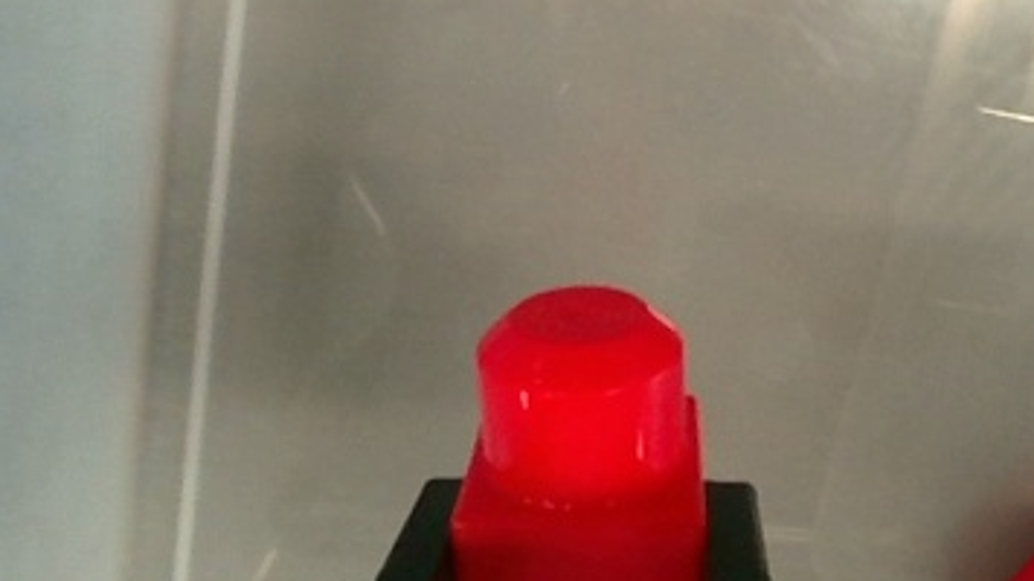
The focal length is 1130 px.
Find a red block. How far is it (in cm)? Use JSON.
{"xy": [582, 533], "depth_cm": 13.5}
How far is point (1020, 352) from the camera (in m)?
0.267
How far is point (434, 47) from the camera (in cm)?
24.4
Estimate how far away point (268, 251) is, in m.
0.253
